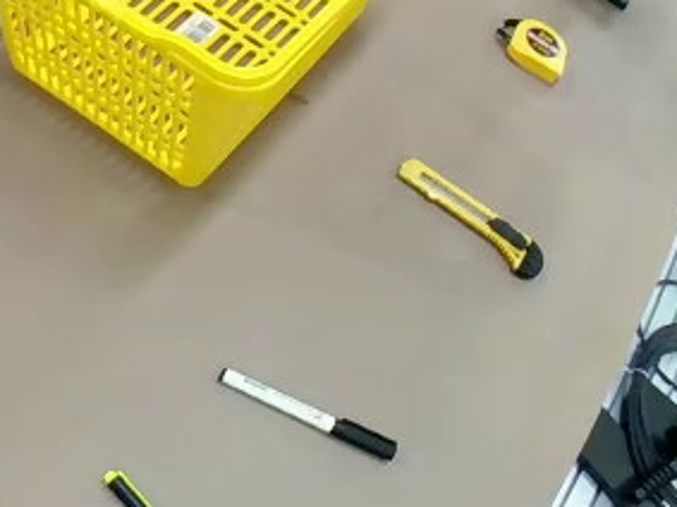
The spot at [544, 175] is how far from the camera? 78.7 cm
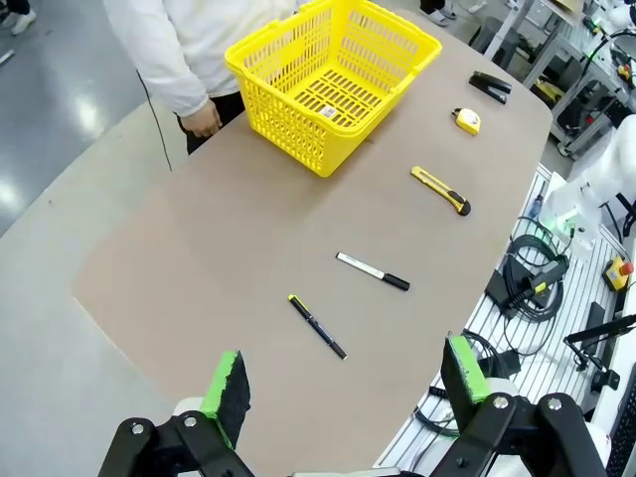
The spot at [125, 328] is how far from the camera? 51.6 cm
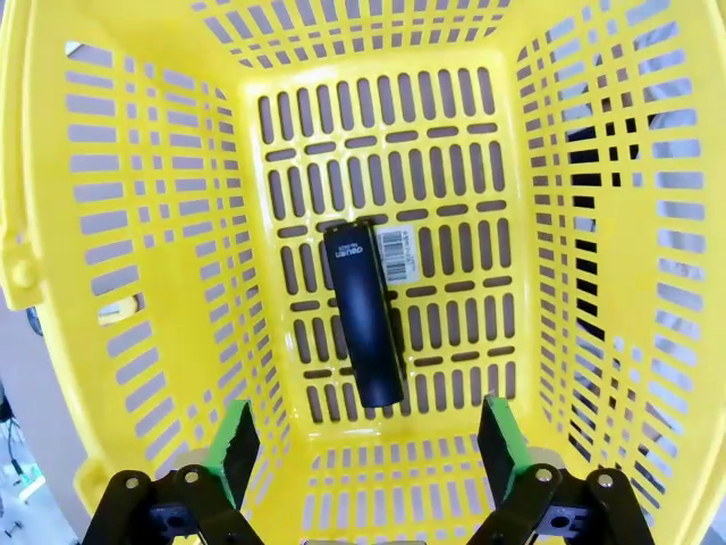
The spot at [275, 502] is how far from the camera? 24.1 cm
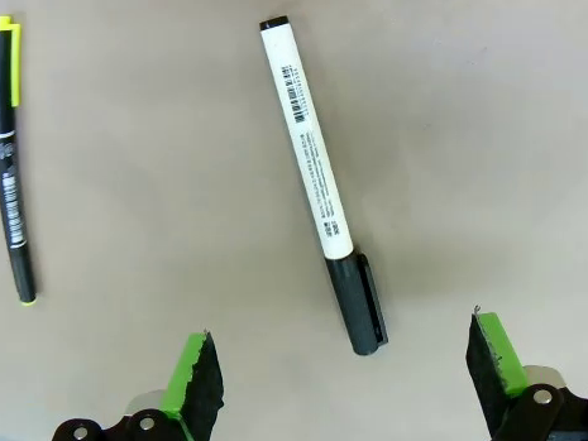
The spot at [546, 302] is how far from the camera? 18.4 cm
